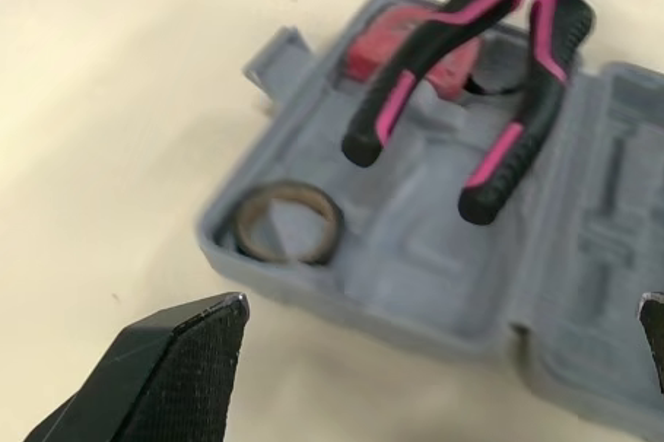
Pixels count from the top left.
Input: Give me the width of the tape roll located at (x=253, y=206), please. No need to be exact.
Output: The tape roll located at (x=253, y=206) is approximately 4 cm in width.
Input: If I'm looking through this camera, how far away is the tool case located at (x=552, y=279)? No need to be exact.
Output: Along the camera's viewing axis, the tool case located at (x=552, y=279) is 21 cm out.
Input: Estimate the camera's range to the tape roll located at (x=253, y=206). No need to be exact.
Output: The z-distance from the camera to the tape roll located at (x=253, y=206) is 22 cm.
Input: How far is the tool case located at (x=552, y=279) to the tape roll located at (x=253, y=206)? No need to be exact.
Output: Measured in 3D, the distance from the tool case located at (x=552, y=279) to the tape roll located at (x=253, y=206) is 12 cm.
